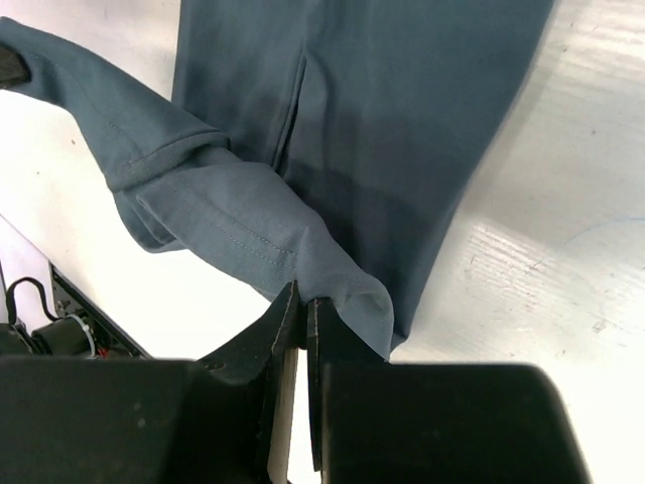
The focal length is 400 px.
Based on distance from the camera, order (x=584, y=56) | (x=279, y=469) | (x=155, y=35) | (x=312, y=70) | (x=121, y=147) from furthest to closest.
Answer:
(x=155, y=35) → (x=312, y=70) → (x=121, y=147) → (x=584, y=56) → (x=279, y=469)

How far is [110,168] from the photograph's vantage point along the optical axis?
0.646 feet

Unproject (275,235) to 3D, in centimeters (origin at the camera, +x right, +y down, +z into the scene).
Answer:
(-2.0, -0.5, 16.5)

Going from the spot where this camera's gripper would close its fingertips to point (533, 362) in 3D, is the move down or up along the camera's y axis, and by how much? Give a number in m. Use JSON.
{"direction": "down", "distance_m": 0.045}

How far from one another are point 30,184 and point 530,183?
59.9 cm

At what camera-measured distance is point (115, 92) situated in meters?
0.194

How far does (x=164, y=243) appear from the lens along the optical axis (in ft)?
0.707

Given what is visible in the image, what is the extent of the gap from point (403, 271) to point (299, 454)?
0.172 meters

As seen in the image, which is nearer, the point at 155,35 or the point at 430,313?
the point at 430,313

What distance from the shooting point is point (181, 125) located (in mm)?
197

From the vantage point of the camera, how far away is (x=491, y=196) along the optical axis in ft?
0.653

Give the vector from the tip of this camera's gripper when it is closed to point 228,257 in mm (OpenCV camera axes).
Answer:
(-35, -12, 25)

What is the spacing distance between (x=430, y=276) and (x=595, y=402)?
0.103m

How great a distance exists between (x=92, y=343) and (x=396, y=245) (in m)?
0.471

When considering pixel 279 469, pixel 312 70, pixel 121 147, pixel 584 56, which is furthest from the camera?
pixel 312 70

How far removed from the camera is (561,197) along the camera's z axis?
0.596 ft

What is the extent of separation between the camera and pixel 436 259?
0.225m

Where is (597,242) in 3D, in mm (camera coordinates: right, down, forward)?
(126, -3, 179)

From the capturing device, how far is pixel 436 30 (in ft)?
0.582

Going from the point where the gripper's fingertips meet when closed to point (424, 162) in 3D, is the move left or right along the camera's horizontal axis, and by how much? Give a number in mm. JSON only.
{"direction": "right", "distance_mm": 58}

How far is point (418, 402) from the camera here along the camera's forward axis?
31mm

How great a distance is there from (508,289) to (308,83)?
15.8cm

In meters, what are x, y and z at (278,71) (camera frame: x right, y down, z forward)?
(-0.027, -0.107, 0.238)

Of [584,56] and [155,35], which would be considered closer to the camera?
[584,56]

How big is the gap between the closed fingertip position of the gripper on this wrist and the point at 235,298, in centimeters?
20.8

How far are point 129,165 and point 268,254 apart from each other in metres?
0.089

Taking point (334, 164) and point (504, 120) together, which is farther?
point (334, 164)
